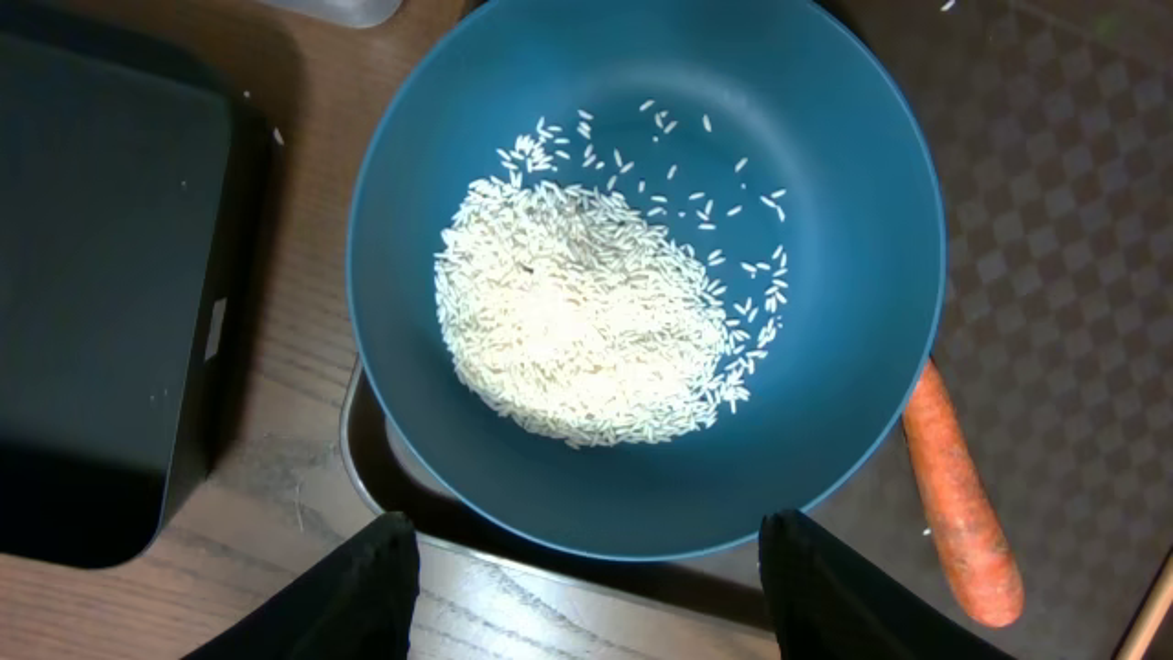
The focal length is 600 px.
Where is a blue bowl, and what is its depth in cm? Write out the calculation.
Position in the image: (756, 63)
Opposite edges: (349, 280), (942, 280)
Size in the image = 942 - 349 = 593 px
Actual size: about 20.0 cm
Depth = focal length * actual size / size in the image = 600 * 20.0 / 593 = 20.2 cm
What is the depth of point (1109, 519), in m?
0.28
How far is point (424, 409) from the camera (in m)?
0.21
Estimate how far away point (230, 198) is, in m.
0.21
